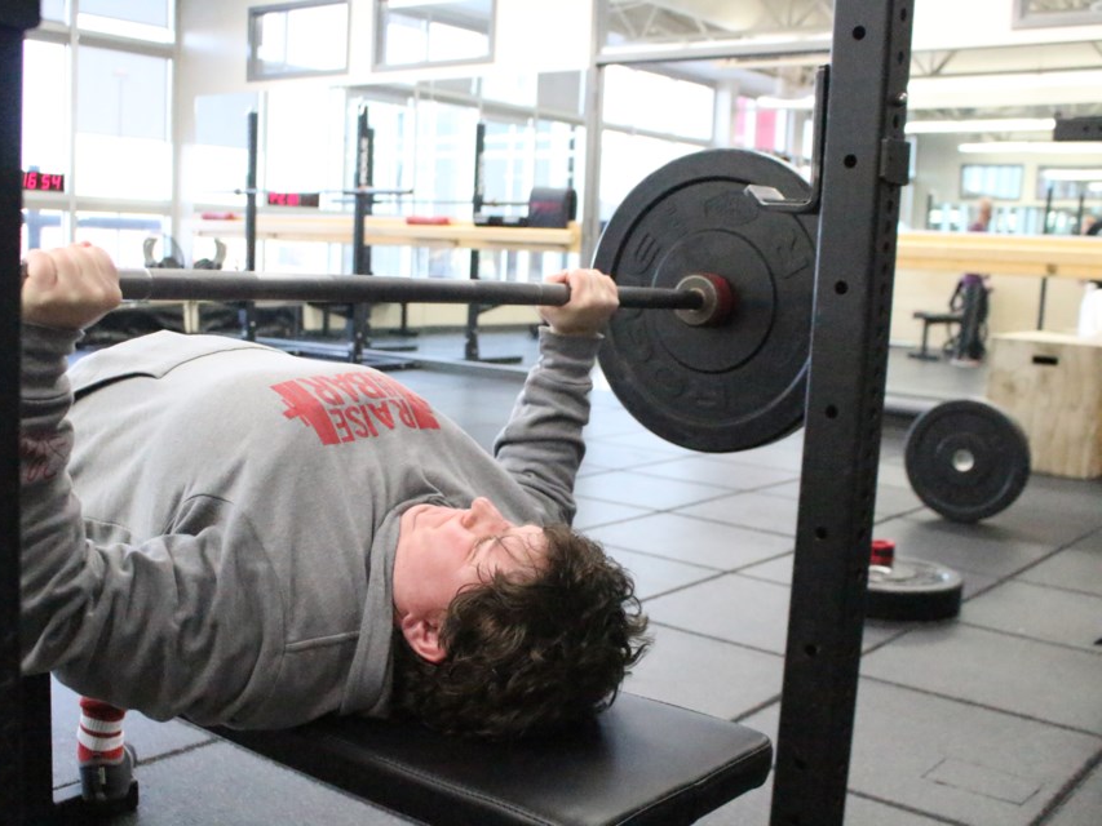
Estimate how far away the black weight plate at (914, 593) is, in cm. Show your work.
Edge pixels: (866, 589), (963, 591)
Physical size: about 22.8 cm
Apparent size = sqrt((963 - 866)^2 + (591 - 589)^2) = 97 px
Focal length: about 1190 px
Distance from the camera = focal length * physical size / apparent size = 1190 * 22.8 / 97 = 279.7 cm
